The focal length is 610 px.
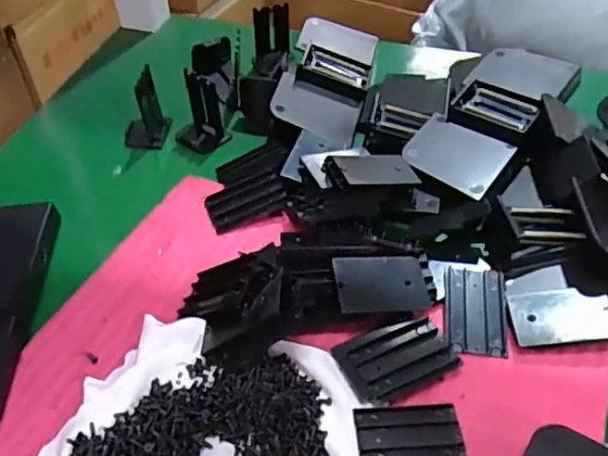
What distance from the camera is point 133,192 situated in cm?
48.0

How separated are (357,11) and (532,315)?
1243 mm

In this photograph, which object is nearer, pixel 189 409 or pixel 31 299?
pixel 189 409

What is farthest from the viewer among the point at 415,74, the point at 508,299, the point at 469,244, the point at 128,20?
the point at 128,20

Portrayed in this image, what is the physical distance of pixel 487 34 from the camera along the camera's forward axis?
85.0 cm

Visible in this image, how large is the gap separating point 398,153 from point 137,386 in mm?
245

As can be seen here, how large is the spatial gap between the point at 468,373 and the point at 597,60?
1.699 feet

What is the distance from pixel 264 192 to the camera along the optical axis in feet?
1.422

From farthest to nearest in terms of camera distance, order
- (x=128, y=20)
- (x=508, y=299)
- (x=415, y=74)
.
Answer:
(x=128, y=20), (x=415, y=74), (x=508, y=299)

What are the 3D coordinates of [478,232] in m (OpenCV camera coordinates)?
(0.119, 0.003, 0.419)

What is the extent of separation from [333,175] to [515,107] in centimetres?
15.1

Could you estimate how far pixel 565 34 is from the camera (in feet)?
2.415

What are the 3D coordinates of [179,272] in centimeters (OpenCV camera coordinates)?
(-8.1, 2.9, 39.7)

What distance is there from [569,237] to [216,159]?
26.6 centimetres

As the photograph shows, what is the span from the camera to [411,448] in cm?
31.1

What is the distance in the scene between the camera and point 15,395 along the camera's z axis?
1.114 ft

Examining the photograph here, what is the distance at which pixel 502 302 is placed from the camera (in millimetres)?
365

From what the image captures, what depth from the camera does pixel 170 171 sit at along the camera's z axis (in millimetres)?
485

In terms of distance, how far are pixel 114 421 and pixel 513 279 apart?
249 millimetres

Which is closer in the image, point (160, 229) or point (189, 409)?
point (189, 409)

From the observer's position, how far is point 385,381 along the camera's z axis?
1.071 feet

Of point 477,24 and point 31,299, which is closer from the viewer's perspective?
point 31,299

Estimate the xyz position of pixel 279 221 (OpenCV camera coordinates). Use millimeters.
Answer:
(-17, -4, 432)
